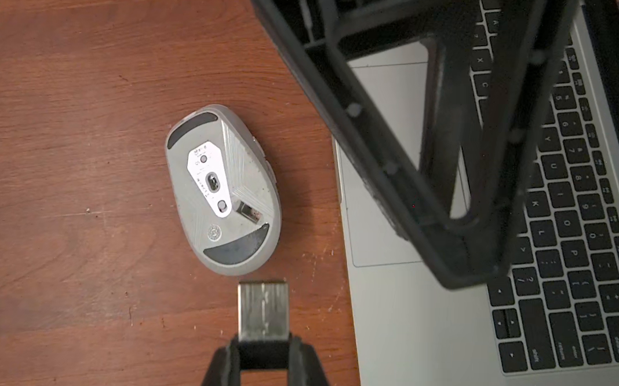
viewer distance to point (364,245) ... 28.3 centimeters
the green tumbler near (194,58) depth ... not in the image
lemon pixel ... no lemon visible
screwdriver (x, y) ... no screwdriver in this image
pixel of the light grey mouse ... (223,190)
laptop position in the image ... (409,348)
